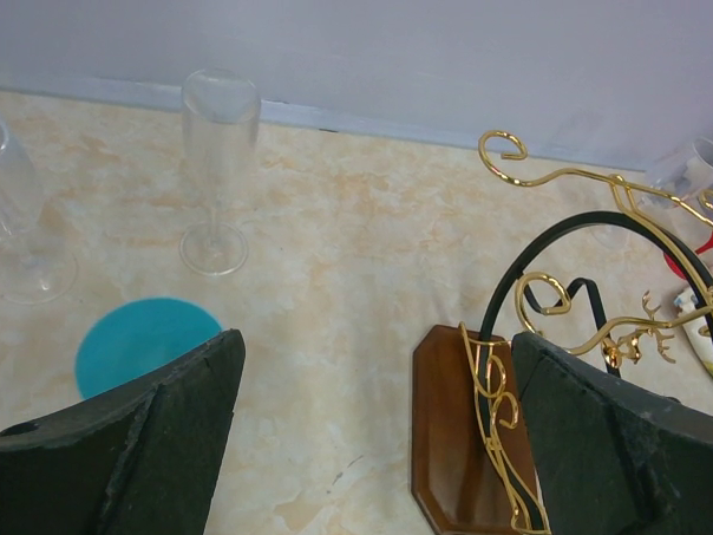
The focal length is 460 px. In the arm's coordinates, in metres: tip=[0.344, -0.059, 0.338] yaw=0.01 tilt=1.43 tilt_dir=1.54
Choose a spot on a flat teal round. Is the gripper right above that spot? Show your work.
Flat teal round: at (145, 340)
Spot straight below the gripper: (276, 484)
Gap right in the picture ≈ -0.108 m
Gap up in the picture ≈ 0.066 m
Picture right, in the arm's axes = (cos(yaw), sin(yaw)) = (cos(0.01), sin(0.01)) = (1.000, 0.010)
Picture up, in the arm's axes = (-sin(yaw), cos(yaw)) = (-0.010, 1.000)
Move = gap right × picture right + gap up × picture up = -0.108 × (1.000, 0.010) + 0.066 × (-0.010, 1.000) = (-0.109, 0.065) m
New position = tip + move = (0.344, -0.059) + (-0.109, 0.065) = (0.235, 0.006) m
Length of the move = √((-0.109)² + 0.065²) = 0.127 m
Lined up (within 0.02 m)? 0.127 ≥ 0.02, so no
